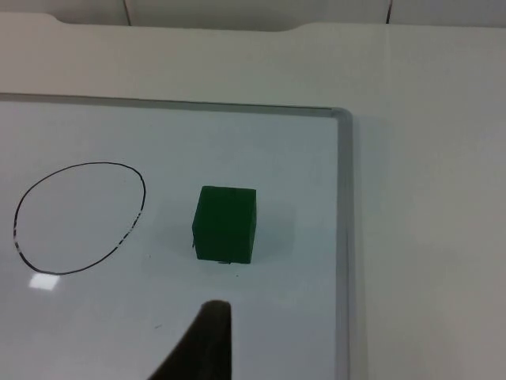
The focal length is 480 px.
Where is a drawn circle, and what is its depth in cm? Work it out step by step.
Location: (71, 193)
Edge pixels: (16, 247), (144, 183)
Apparent size = sqrt((144 - 16)^2 + (247 - 183)^2) = 143 px
Real size ≈ 13.4 cm
Distance from the camera = focal length * real size / apparent size = 480 * 13.4 / 143 = 45.0 cm
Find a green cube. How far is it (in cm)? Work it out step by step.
Location: (224, 226)
Edge pixels: (221, 262), (226, 187)
Apparent size = sqrt((226 - 221)^2 + (262 - 187)^2) = 75 px
Real size ≈ 6.6 cm
Distance from the camera = focal length * real size / apparent size = 480 * 6.6 / 75 = 42.2 cm
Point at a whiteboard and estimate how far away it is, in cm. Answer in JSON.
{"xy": [109, 320], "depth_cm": 39.8}
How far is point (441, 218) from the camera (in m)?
0.456
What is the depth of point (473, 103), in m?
0.569
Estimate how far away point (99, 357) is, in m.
0.377
